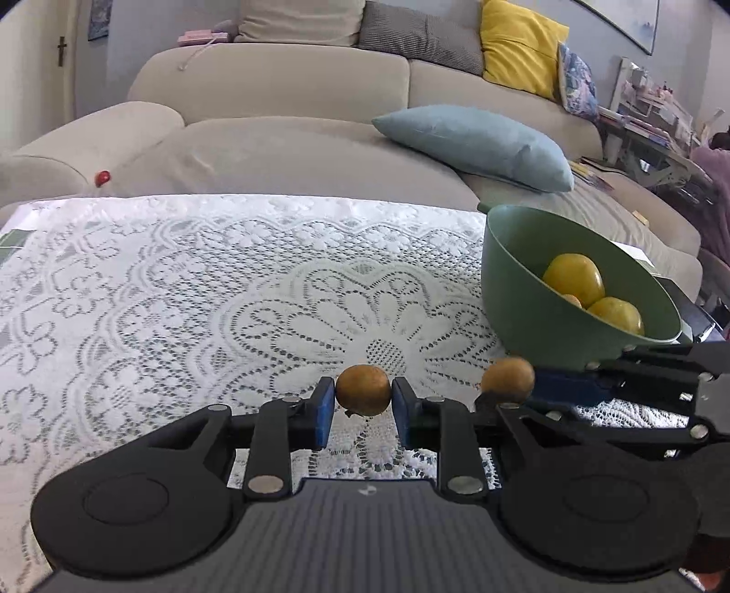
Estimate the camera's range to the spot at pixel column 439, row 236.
About 400 millimeters.
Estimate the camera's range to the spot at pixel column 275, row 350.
About 224 millimeters.
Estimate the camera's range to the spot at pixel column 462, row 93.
About 1036 millimeters.
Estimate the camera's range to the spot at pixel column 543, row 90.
About 1076 millimeters.
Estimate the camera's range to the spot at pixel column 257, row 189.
About 450 millimeters.
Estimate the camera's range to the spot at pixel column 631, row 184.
About 988 millimeters.
